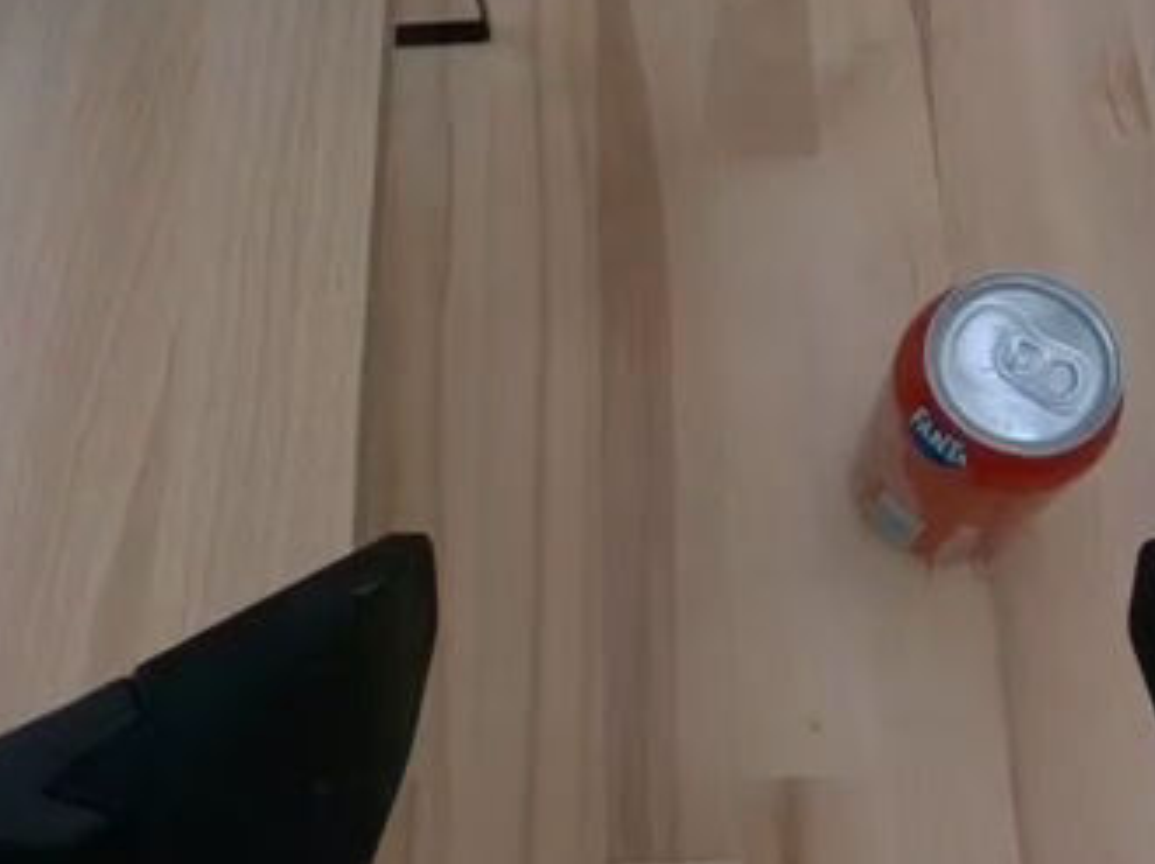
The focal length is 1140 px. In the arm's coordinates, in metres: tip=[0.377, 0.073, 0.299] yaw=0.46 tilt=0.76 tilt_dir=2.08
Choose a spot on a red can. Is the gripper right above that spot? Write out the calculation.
Red can: pixel (992, 425)
Going straight down, the gripper lands at: (772, 810)
Gap right in the image: about 0.061 m
Gap up in the image: about 0.090 m
Image right, in the arm's axes = (cos(yaw), sin(yaw)) = (cos(0.46), sin(0.46)) = (0.896, 0.444)
Image up, in the arm's axes = (-sin(yaw), cos(yaw)) = (-0.444, 0.896)
Move = gap right * image right + gap up * image up = 0.061 * (0.896, 0.444) + 0.090 * (-0.444, 0.896) = (0.015, 0.108) m
New position = tip + move = (0.377, 0.073) + (0.015, 0.108) = (0.392, 0.181) m
Length of the move = sqrt(0.015^2 + 0.108^2) = 0.109 m
Lined up (within 0.02 m)? 0.109 >= 0.02, so no
